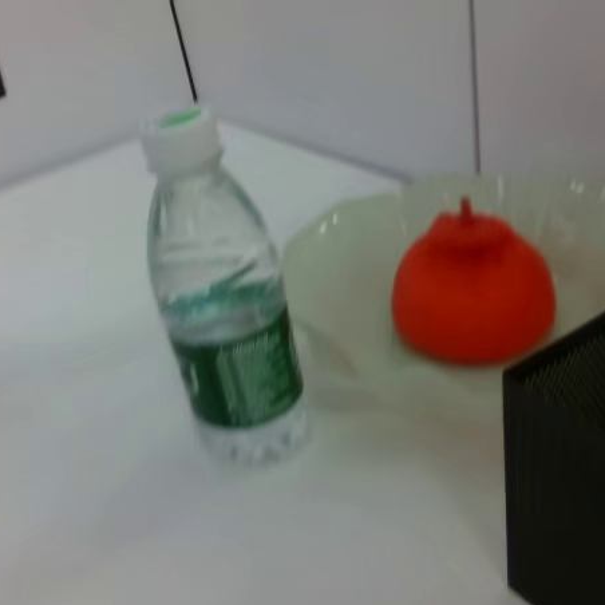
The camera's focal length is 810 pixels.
Looking through the camera, the pen holder @ (586, 498) is about 0.254 m away.
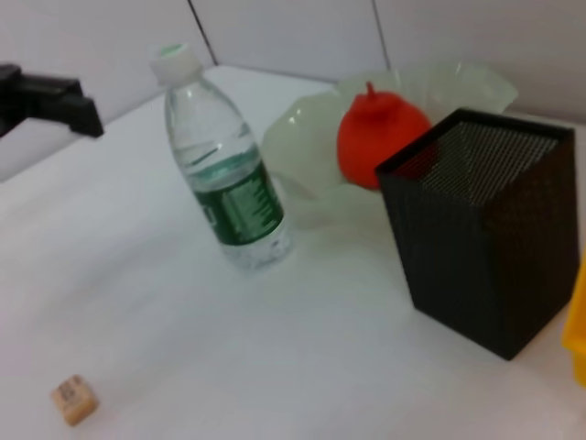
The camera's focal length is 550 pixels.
Looking through the camera, the bottle @ (212, 142) is about 0.384 m away.
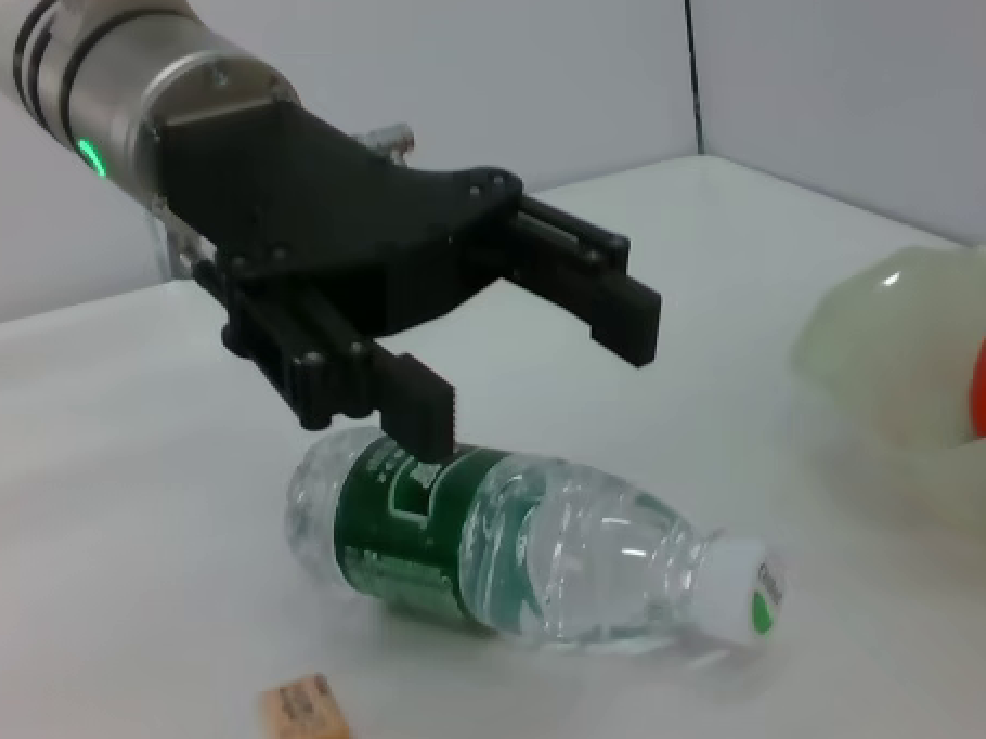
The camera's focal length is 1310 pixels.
Looking through the camera, the eraser @ (304, 720) is about 0.408 m away.
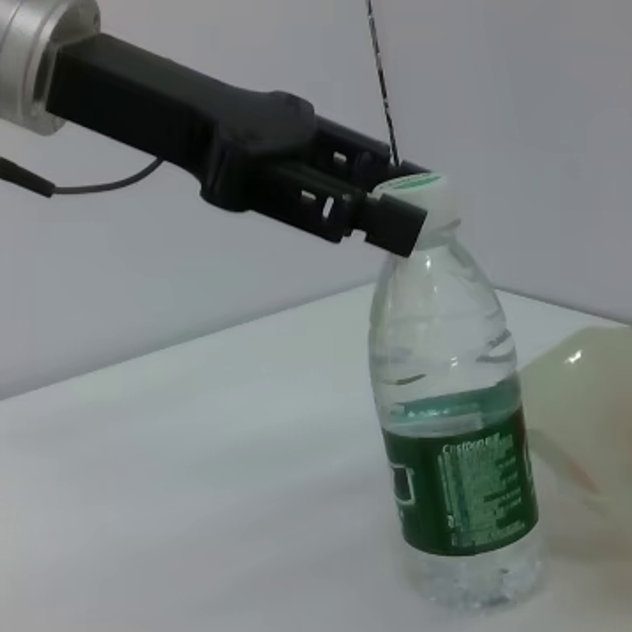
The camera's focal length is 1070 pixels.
Looking through the camera, the bottle @ (442, 343) is about 0.414 m away.
